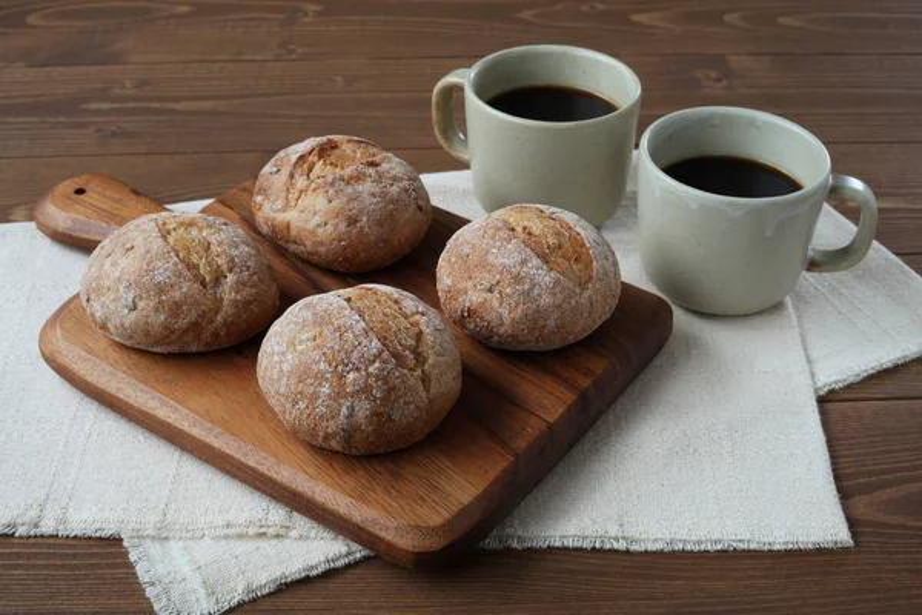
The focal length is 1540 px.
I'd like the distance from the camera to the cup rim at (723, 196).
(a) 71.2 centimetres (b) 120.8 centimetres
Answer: a
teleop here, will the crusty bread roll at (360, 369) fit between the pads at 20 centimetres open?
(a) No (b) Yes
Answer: b
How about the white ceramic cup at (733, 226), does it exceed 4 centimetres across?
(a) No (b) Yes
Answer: b
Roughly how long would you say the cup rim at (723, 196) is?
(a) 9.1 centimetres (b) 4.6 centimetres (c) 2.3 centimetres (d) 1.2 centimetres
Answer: a
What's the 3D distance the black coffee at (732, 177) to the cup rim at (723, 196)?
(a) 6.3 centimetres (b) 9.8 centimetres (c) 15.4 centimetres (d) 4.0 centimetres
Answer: d
